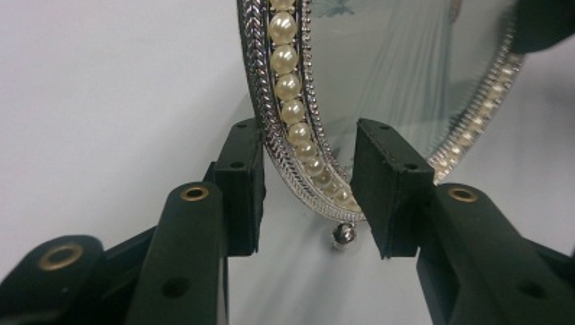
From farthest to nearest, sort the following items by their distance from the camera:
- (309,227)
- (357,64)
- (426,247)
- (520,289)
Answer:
(309,227)
(357,64)
(426,247)
(520,289)

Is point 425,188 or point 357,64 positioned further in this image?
point 357,64

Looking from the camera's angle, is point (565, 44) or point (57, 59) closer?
point (57, 59)

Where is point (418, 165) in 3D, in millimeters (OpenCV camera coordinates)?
(33, 1, 78)

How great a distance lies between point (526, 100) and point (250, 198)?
0.24 m

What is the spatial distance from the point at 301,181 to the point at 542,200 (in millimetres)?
153

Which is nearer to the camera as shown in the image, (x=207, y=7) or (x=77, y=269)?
(x=77, y=269)

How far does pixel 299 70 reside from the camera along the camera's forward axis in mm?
88

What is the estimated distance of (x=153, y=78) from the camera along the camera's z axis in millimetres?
199

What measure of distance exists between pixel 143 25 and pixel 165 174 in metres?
0.14

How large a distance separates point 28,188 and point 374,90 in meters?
0.16

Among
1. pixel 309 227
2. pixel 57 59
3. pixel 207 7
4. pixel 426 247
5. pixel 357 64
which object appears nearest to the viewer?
pixel 426 247

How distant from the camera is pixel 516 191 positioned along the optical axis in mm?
173

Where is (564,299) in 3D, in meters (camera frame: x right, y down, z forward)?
(0.041, 0.020, 0.046)

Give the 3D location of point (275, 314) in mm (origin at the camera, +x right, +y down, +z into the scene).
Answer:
(-5, 61, 126)

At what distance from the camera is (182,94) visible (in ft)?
0.63

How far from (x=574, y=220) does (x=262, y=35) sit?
191mm

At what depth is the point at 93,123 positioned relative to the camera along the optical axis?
0.568 ft

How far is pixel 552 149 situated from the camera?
0.640 ft

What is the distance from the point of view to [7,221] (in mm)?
137

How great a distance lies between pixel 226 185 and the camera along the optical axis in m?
0.08

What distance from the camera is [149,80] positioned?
0.20m
